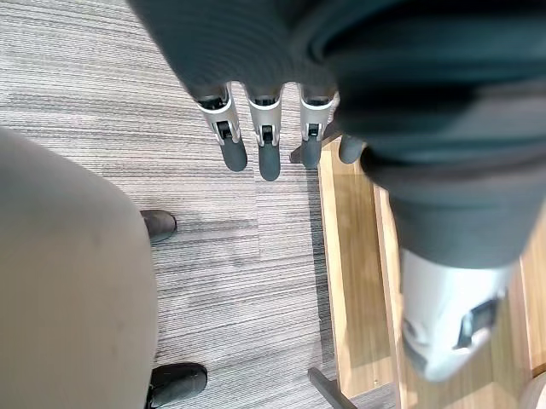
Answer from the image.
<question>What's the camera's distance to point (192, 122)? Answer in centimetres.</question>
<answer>Depth: 54.7 centimetres.</answer>
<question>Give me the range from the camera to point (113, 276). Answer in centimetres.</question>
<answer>Roughly 14.1 centimetres from the viewpoint.</answer>
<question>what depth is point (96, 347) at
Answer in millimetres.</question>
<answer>Its depth is about 119 millimetres.</answer>
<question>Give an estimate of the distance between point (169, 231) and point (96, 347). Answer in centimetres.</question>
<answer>I get 40.2 centimetres.</answer>
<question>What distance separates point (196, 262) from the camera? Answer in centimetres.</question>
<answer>Looks like 53.7 centimetres.</answer>
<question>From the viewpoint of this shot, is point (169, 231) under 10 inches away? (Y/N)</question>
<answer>N.</answer>
